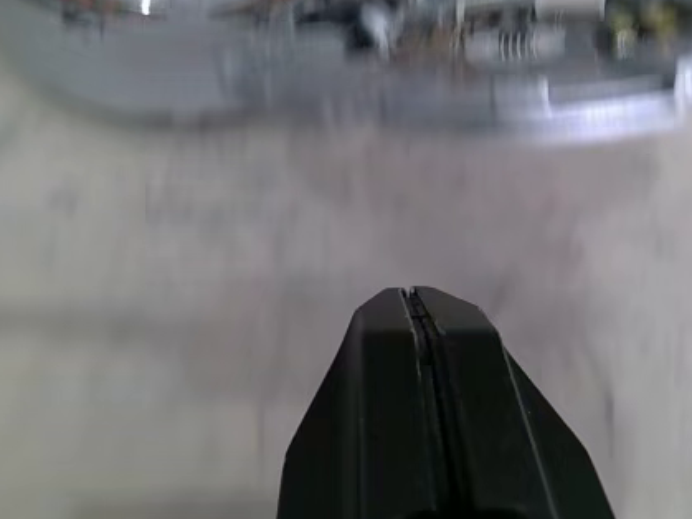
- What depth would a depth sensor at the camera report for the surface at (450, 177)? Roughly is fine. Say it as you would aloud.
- sixteen centimetres
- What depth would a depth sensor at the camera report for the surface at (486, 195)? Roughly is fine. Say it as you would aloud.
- sixteen centimetres
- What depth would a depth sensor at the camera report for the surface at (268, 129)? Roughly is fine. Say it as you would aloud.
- sixteen centimetres
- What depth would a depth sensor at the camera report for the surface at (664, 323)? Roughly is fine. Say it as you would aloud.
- fifteen centimetres
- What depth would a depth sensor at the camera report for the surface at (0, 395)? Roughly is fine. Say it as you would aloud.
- twelve centimetres
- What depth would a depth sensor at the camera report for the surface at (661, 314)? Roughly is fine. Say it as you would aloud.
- fifteen centimetres
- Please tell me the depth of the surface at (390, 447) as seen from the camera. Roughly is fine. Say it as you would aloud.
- six centimetres
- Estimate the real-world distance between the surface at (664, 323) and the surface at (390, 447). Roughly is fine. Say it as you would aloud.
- eleven centimetres
